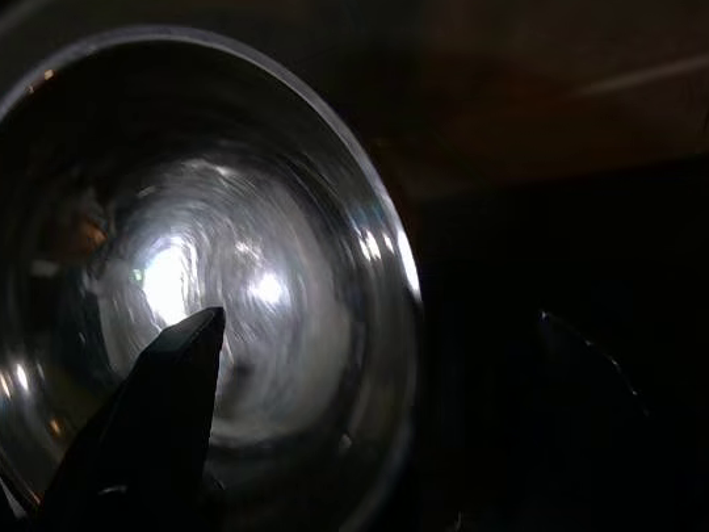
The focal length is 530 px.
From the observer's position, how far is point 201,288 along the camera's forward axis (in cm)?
16.2

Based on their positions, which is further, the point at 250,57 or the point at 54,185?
the point at 54,185

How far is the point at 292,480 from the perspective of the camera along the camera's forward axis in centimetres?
14.8

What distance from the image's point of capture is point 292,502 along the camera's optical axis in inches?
6.08

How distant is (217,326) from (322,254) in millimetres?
34

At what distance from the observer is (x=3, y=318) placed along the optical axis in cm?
16.1

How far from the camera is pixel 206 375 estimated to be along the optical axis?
121mm

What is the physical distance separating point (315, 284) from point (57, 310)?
87 millimetres

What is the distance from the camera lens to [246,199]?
6.15 inches

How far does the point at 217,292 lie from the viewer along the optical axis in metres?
0.161

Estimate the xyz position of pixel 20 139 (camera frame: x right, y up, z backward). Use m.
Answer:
(-0.091, 0.034, -0.141)

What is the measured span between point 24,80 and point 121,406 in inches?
3.81

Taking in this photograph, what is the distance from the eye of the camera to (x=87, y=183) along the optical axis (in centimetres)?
15.7

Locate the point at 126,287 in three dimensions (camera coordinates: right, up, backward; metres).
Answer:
(-0.073, -0.007, -0.169)

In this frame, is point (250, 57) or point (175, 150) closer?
point (250, 57)

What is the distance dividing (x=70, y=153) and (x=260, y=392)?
0.089 m

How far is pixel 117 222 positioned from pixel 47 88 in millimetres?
47

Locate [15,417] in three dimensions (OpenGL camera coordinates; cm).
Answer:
(-10.4, -4.6, -16.0)

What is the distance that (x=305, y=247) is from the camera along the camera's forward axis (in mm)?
152

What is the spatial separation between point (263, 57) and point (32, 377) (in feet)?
0.418
